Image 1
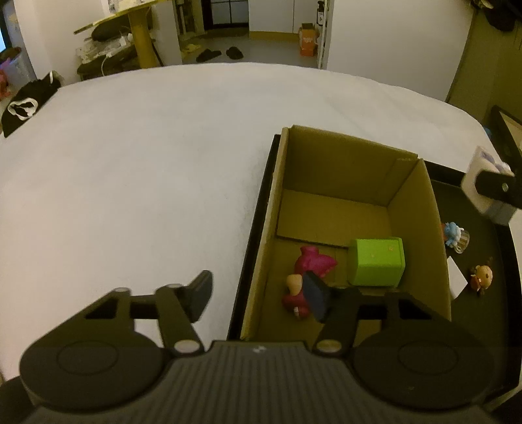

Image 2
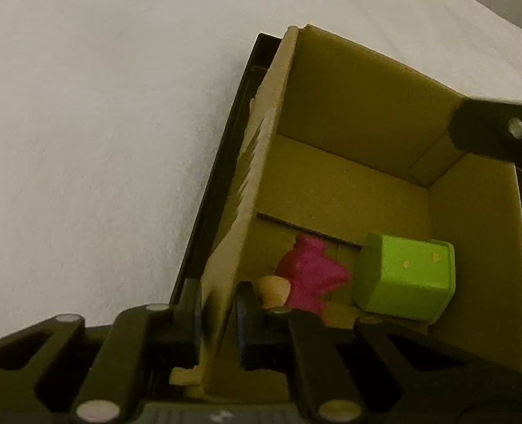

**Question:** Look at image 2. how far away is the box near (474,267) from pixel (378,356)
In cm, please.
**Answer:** 17.9 centimetres

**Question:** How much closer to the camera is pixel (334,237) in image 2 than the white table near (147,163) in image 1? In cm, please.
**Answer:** 9.2 centimetres

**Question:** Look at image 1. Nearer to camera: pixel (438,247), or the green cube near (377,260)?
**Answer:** pixel (438,247)

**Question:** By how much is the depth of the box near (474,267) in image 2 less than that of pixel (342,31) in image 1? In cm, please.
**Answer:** 84.3 centimetres

